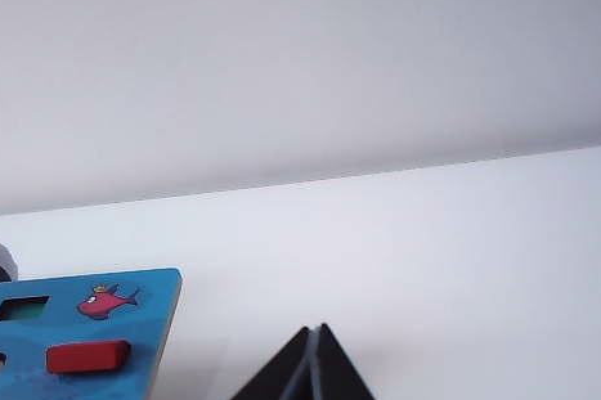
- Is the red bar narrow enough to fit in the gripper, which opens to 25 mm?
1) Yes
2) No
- 1
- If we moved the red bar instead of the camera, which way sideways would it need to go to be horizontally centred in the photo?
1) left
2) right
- 2
